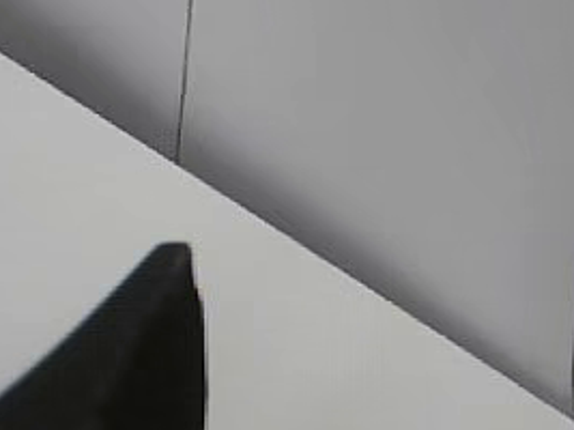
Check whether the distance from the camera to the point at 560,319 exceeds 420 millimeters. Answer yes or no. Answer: yes
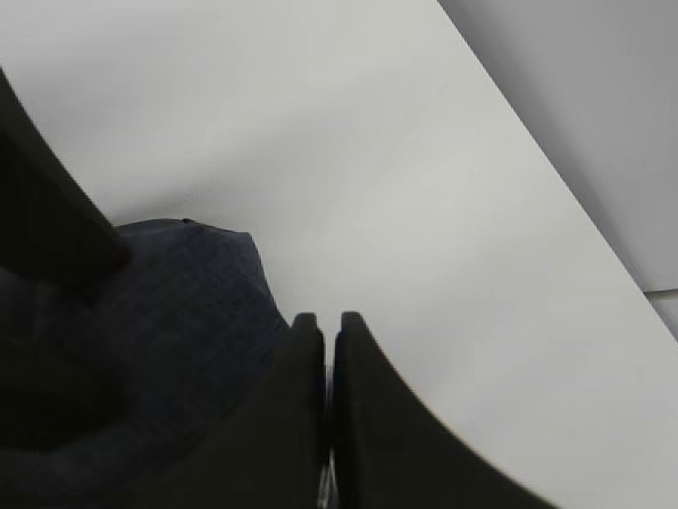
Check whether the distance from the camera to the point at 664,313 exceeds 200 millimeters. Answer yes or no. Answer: yes
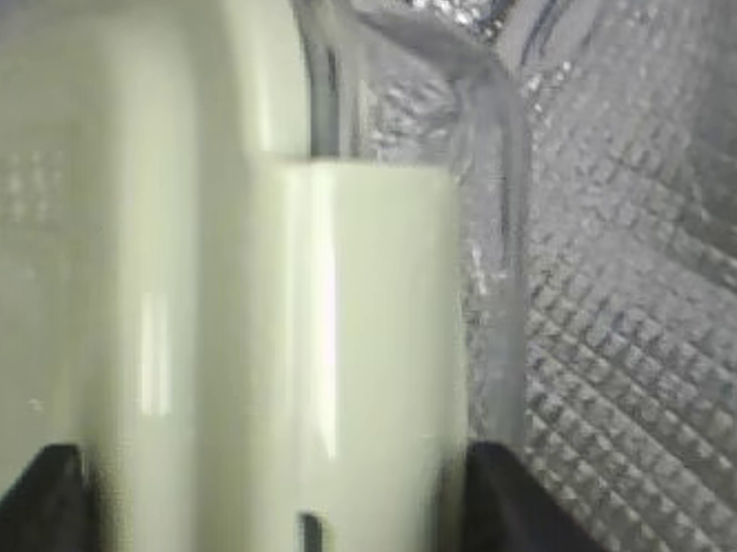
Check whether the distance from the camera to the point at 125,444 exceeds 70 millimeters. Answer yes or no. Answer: yes
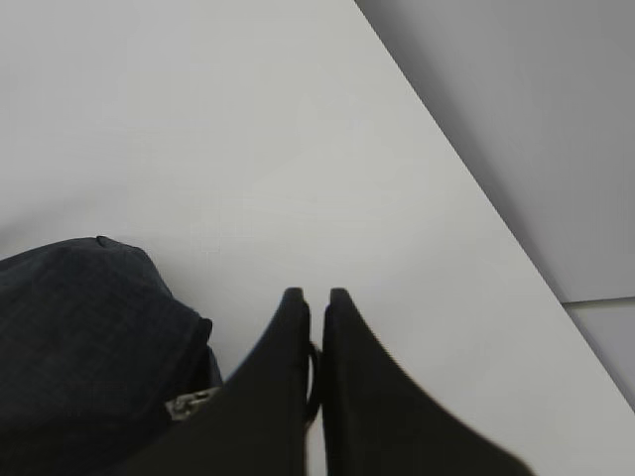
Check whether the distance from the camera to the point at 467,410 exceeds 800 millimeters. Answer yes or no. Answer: no
